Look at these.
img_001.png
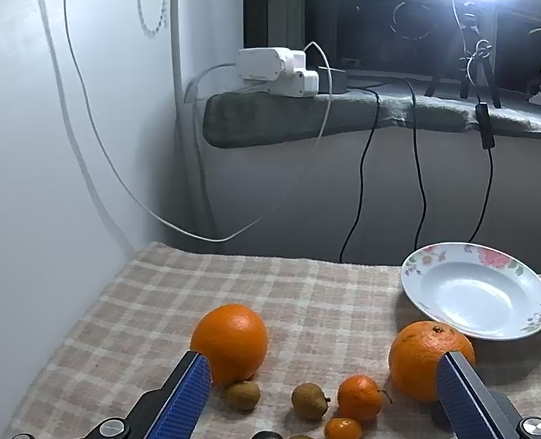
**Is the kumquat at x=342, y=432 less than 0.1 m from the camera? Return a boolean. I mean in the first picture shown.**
False

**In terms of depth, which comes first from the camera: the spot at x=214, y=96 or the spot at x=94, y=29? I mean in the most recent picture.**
The spot at x=94, y=29.

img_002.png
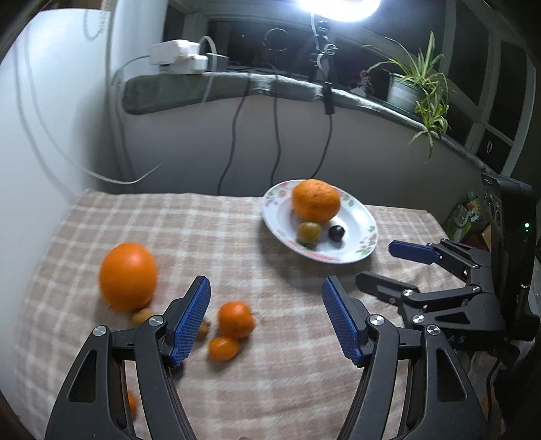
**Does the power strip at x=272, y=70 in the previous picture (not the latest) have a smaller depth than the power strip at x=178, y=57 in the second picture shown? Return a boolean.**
False

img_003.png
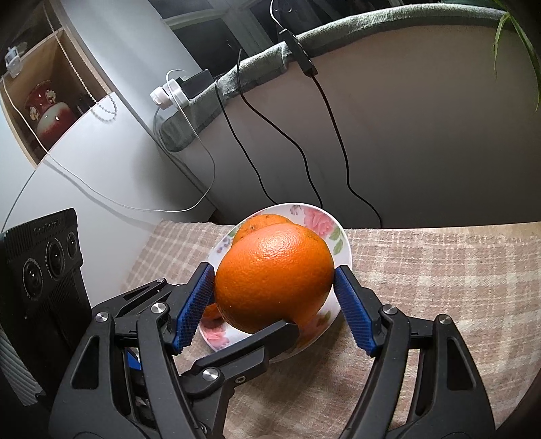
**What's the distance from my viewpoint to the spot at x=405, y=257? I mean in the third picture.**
0.157 m.

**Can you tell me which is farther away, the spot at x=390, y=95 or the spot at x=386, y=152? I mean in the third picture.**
The spot at x=386, y=152.

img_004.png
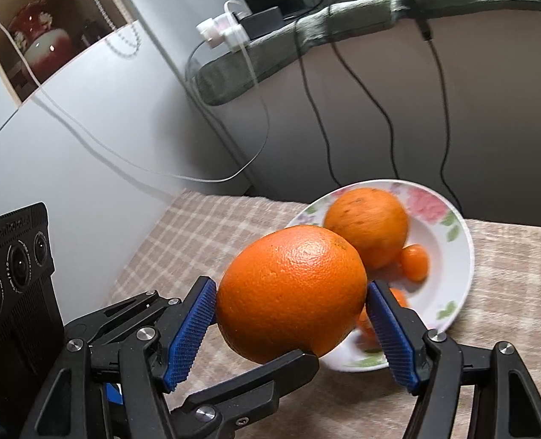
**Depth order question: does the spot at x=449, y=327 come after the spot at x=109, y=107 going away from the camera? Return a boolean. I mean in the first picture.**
False

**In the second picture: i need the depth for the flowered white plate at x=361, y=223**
0.305 m.

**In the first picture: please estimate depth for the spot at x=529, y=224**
0.471 m.

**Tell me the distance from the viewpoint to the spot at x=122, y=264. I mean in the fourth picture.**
0.472 m.

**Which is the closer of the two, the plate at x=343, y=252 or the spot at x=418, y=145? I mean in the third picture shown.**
The plate at x=343, y=252.

